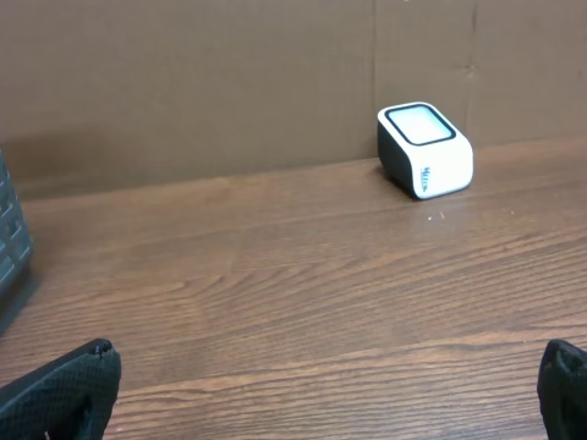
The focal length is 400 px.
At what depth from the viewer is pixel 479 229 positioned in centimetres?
41.8

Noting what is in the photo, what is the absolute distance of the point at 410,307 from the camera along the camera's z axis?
1.093ft

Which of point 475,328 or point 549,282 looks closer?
point 475,328

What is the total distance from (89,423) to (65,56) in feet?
1.922

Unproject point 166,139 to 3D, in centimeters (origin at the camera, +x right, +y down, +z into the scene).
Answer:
(-18.7, -11.9, 60.6)

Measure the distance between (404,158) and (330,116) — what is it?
16.1 centimetres

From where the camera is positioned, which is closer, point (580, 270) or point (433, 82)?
point (580, 270)

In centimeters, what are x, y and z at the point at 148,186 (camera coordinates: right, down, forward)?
(-21.9, -5.1, 62.3)

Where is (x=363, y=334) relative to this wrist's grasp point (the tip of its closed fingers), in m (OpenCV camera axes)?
(0.050, 0.058, 0.220)

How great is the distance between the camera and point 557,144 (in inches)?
23.05

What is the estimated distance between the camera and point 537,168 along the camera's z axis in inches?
20.66

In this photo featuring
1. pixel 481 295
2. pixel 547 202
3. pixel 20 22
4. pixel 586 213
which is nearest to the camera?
pixel 481 295

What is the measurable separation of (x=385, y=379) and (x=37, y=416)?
24.5 cm

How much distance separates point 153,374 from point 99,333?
0.262 feet

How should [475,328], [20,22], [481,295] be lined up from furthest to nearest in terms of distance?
[20,22] > [481,295] > [475,328]

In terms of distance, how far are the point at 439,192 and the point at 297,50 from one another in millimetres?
273

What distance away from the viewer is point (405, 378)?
27.4 centimetres

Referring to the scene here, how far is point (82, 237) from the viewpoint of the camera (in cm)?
51.0

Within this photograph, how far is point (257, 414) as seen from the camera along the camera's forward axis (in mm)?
267

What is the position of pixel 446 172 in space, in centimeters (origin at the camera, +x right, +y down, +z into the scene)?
(19.1, -5.8, 47.9)

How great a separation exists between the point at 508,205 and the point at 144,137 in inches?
19.96

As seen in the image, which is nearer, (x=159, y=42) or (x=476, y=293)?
(x=476, y=293)

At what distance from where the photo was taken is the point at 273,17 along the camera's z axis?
52.6cm

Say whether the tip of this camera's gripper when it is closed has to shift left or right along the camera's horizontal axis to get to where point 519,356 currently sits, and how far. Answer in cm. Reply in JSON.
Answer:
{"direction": "right", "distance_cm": 15.8}

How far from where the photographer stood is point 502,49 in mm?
552

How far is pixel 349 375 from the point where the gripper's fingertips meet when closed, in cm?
20.6

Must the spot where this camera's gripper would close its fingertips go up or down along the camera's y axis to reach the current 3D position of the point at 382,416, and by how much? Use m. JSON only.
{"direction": "down", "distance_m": 0.093}
